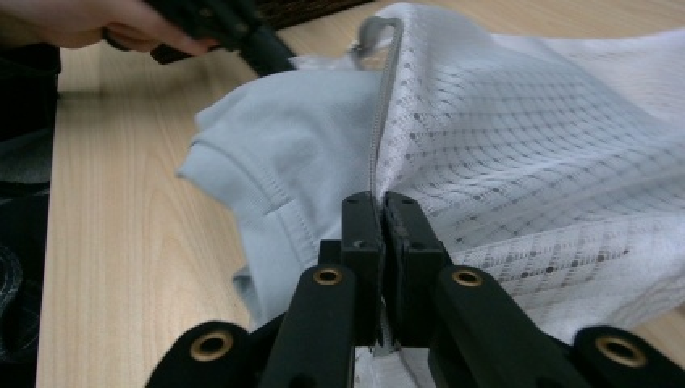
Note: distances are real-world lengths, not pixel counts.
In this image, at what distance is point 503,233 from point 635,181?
0.266 feet

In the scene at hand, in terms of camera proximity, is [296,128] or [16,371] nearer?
[296,128]

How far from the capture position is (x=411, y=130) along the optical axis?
0.424 feet

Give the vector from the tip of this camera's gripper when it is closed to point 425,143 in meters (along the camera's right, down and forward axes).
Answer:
(0.023, -0.026, 0.022)

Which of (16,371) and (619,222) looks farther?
(16,371)

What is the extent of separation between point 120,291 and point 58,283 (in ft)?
0.13

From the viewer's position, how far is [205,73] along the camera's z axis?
1.042ft

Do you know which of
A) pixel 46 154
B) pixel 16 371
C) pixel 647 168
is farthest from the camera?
pixel 46 154

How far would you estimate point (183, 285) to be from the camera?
0.606ft

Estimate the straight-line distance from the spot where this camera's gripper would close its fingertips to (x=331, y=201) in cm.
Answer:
3.9

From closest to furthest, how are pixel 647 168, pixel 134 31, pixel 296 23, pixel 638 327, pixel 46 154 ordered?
pixel 638 327
pixel 647 168
pixel 134 31
pixel 296 23
pixel 46 154

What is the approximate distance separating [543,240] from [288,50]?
0.648 feet

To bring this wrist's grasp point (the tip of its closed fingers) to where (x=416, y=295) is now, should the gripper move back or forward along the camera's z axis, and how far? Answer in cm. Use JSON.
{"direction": "back", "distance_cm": 3.9}

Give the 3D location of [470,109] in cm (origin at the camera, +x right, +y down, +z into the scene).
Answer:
(5.9, -3.9, 16.2)

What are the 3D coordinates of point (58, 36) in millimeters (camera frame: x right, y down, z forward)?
(-189, -105, 233)

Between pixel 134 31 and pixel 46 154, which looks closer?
pixel 134 31

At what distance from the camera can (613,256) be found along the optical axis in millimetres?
138

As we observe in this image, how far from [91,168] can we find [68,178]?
16mm

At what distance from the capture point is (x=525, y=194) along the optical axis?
0.475 ft

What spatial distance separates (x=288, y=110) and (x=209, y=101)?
15.8 cm

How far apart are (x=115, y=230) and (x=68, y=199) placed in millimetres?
53

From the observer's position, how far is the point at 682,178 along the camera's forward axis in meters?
0.17

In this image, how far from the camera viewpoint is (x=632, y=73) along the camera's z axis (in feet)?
0.83

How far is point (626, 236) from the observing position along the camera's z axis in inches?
5.60

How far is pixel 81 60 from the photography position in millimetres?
358

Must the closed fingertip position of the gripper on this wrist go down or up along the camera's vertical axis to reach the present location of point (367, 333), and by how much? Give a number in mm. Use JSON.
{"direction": "down", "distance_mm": 23}

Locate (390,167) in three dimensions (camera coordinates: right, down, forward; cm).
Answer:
(1.7, -0.9, 12.3)
